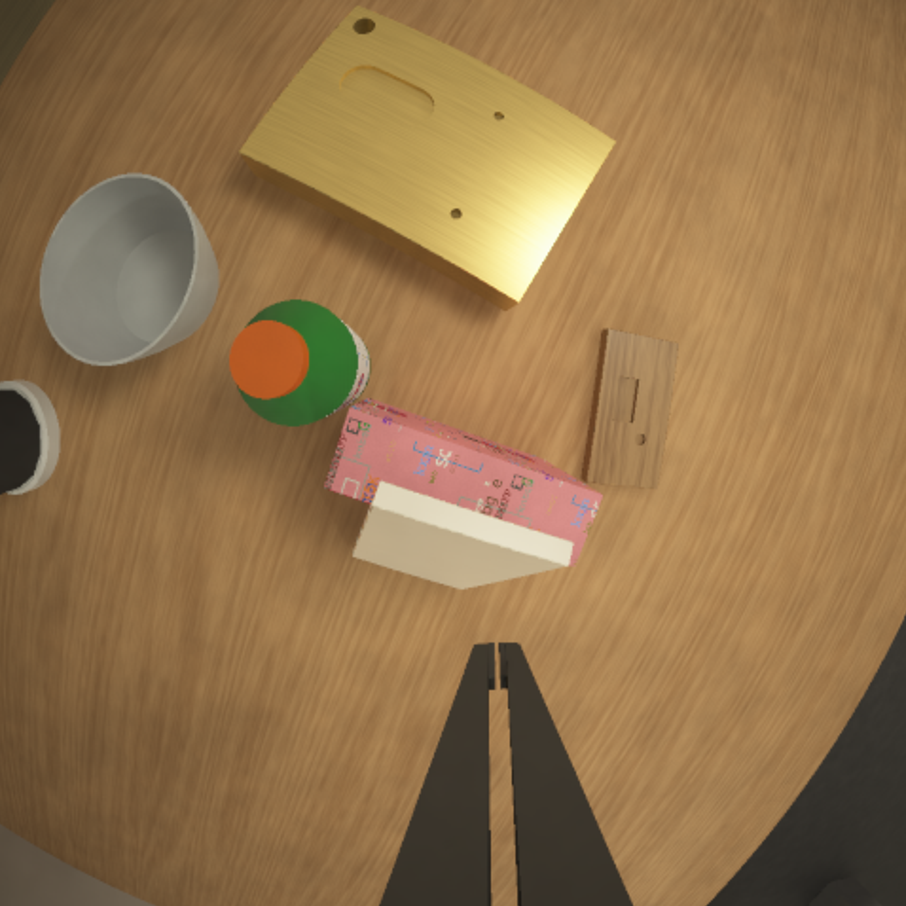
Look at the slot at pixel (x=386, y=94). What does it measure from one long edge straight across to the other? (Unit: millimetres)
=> ~32 mm
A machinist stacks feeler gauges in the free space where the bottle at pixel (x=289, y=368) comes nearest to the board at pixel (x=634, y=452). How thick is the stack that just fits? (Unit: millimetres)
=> ~160 mm
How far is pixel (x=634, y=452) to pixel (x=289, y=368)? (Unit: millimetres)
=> ~266 mm
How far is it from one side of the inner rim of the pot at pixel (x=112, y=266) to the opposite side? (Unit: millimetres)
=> ~113 mm
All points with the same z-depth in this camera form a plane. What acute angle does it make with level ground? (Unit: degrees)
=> ~10°
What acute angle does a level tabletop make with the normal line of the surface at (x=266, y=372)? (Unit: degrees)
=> ~90°
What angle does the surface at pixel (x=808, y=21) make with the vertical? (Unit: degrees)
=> ~90°
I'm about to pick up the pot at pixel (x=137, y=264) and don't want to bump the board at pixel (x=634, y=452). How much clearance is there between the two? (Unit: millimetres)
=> ~270 mm
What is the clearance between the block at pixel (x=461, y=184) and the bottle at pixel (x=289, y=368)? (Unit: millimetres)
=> ~65 mm
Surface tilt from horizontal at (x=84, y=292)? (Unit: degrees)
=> ~78°
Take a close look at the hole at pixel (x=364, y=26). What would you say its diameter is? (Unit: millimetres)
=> ~15 mm
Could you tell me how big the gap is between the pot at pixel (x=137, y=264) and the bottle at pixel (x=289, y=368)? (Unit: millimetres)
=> ~51 mm
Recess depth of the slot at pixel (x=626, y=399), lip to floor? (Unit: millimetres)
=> ~5 mm
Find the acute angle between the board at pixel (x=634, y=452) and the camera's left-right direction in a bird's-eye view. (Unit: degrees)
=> ~83°
